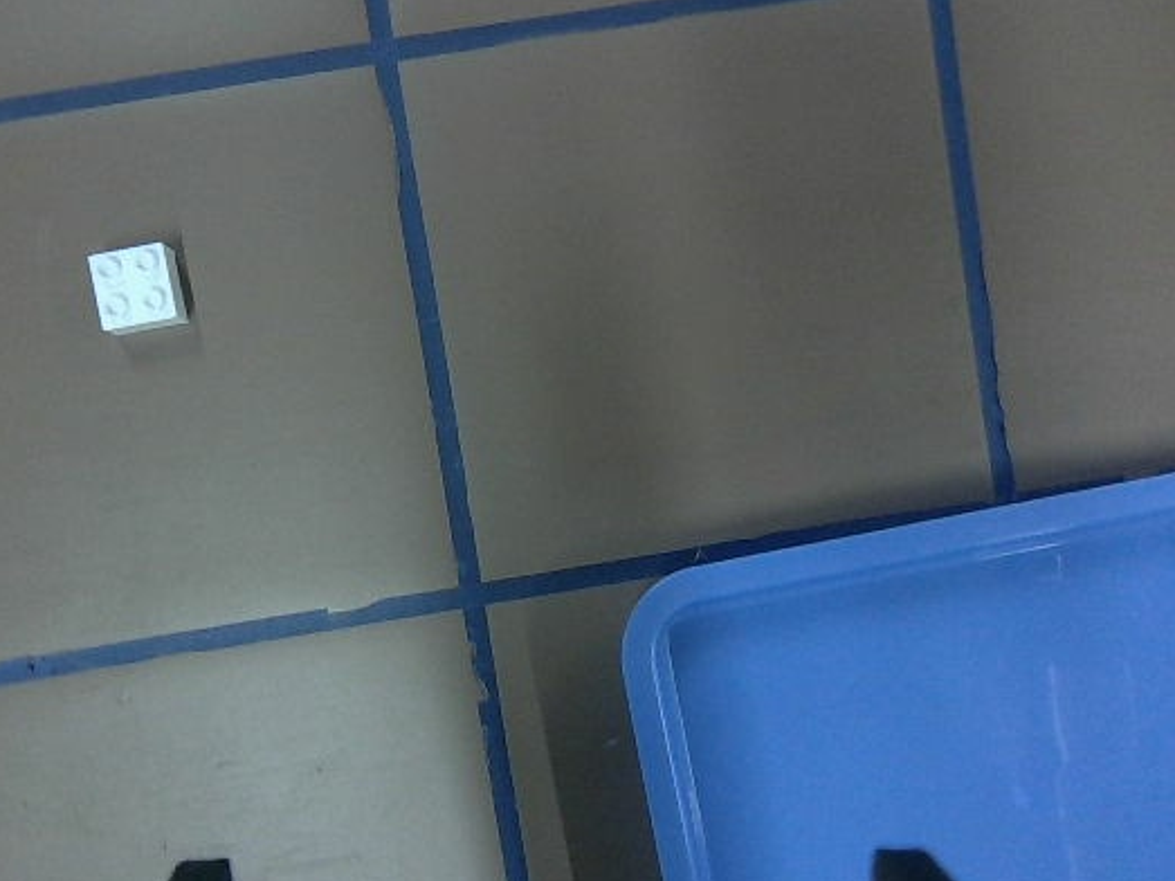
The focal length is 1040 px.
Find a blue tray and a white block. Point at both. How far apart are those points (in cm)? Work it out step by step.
Blue tray: pixel (949, 688), depth ≈ 46.3 cm
White block: pixel (135, 279), depth ≈ 43.4 cm
Offset in the image plane ≈ 39.3 cm
Depth offset = 46.3 - 43.4 = 2.9 cm
Total distance = √(offset in the image plane² + depth offset²) = √(39.3² + 2.9²) = 39.4 cm
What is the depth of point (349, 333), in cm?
45.4
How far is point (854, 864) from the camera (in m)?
0.464
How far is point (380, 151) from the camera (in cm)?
45.2
